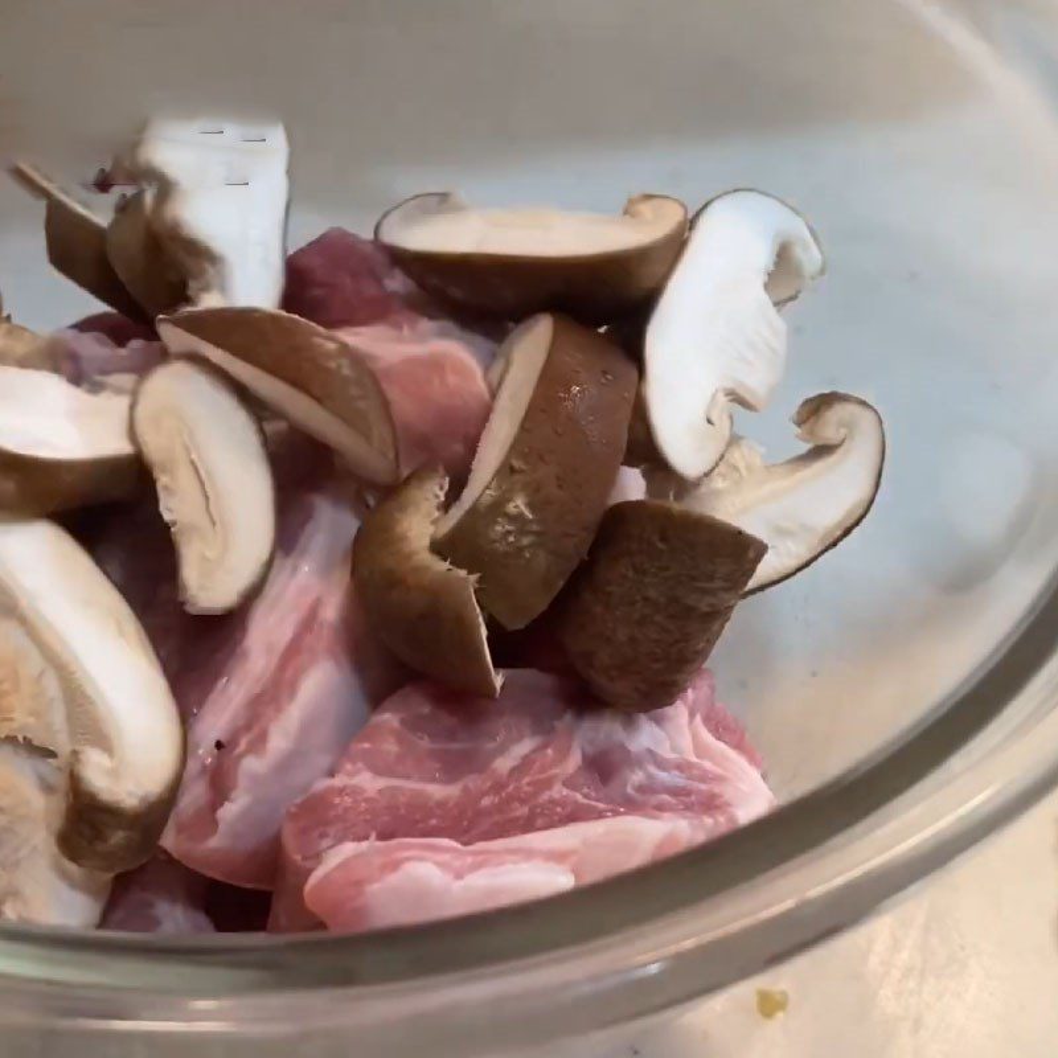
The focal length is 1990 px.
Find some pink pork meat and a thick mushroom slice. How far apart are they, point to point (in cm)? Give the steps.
Pink pork meat: pixel (508, 800), depth ≈ 26.5 cm
Thick mushroom slice: pixel (540, 466), depth ≈ 26.2 cm
Gap in the image plane ≈ 4.5 cm
Depth gap = 26.5 − 26.2 = 0.3 cm
Total distance = √(gap in the image plane² + depth gap²) = √(4.5² + 0.3²) = 4.5 cm
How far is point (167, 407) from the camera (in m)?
0.275
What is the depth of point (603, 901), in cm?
21.7
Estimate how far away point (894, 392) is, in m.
0.344
